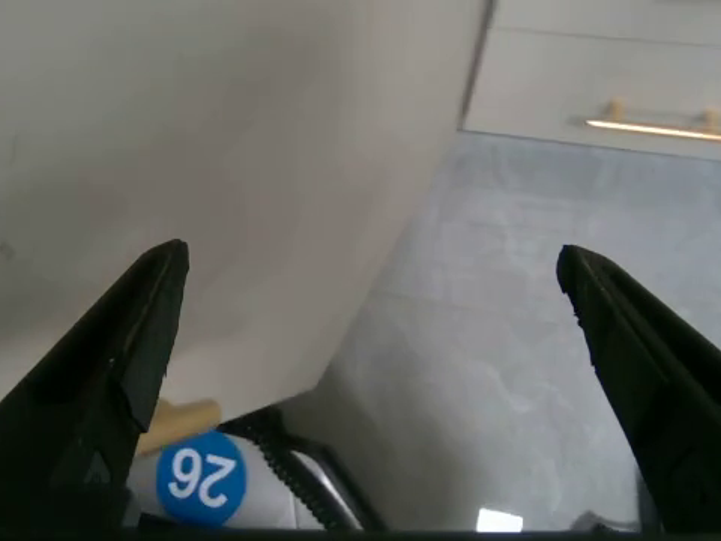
<question>which of the spot at column 287, row 480 and the spot at column 588, row 389 does the camera see from farther away</question>
<answer>The spot at column 588, row 389 sits farther back.</answer>
<question>Give the depth of the spot at column 494, row 379 relative to the camera.</question>
<answer>Its depth is about 28.5 inches.</answer>
<question>How far does the camera sit from the spot at column 242, row 448?</question>
<answer>Roughly 19.9 inches from the viewpoint.</answer>
